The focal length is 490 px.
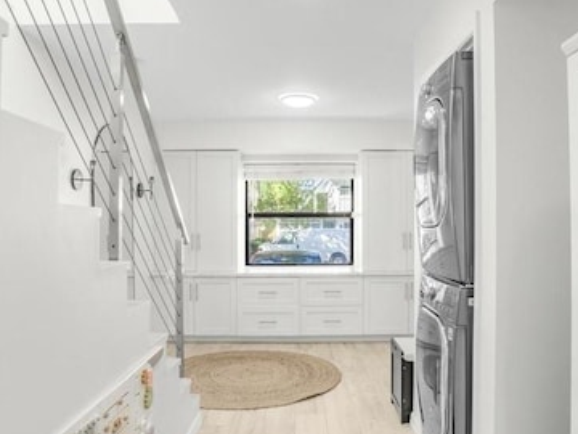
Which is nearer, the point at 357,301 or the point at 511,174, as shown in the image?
the point at 511,174

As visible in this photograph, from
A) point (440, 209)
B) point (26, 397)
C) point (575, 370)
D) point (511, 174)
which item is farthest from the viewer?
point (440, 209)

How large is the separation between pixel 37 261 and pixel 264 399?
2.59 m

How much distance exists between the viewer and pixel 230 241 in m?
5.35

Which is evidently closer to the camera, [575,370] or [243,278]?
[575,370]

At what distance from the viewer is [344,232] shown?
569 centimetres

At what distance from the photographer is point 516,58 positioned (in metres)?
1.77

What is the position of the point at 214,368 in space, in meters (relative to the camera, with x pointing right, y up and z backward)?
(-0.65, -1.33, -4.24)

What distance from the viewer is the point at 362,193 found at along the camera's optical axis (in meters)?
5.32

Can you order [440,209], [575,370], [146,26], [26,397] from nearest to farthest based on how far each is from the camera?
[26,397] → [575,370] → [440,209] → [146,26]

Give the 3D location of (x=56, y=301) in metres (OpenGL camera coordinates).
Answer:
(-0.62, -0.23, -1.32)

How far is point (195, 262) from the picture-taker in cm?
535

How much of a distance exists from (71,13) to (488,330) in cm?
299

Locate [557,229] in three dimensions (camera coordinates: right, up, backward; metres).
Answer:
(1.00, -0.05, -1.77)

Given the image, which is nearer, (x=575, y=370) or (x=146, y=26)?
(x=575, y=370)

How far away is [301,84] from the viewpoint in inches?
162

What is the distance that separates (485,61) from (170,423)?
2174 millimetres

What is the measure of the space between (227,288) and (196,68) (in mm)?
2423

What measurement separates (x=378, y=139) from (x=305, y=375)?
2.71 m

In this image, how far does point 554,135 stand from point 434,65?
0.93m

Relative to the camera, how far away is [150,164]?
5296mm

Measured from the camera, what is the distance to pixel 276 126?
546 centimetres

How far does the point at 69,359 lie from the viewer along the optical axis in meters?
1.39
